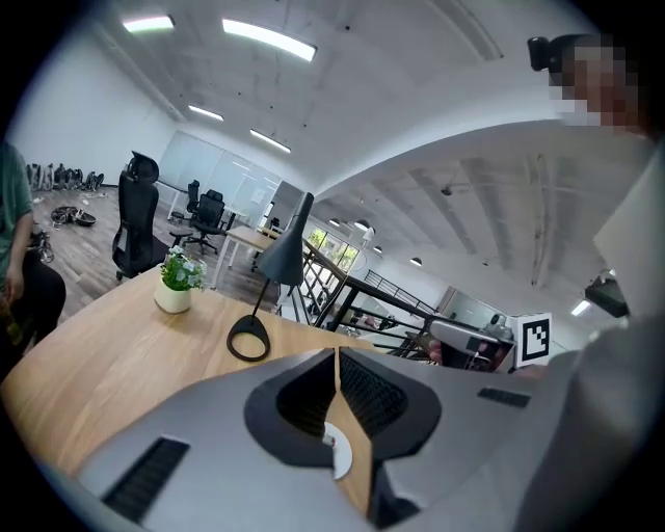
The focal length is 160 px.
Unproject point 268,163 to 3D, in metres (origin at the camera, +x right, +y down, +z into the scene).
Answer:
(-2.029, -3.256, 4.147)

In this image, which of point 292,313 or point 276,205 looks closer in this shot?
point 292,313

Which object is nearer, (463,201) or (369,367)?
(369,367)

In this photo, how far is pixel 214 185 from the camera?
369.6cm

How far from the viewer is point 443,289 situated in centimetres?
521.5

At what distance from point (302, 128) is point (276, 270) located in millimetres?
4649

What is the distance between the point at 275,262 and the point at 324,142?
450.4cm

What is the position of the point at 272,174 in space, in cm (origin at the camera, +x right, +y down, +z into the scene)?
(-194.3, -299.9, 437.2)

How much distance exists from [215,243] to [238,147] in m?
3.188

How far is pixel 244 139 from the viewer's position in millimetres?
3591

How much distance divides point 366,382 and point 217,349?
485 mm

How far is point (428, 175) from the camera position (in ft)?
8.826

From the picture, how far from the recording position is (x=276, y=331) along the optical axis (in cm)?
59.3

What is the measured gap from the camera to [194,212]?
89.84 inches

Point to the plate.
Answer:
(340, 457)

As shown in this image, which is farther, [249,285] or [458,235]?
[458,235]

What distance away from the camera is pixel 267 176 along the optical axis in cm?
432.8

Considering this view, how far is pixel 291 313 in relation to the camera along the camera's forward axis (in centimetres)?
193.1
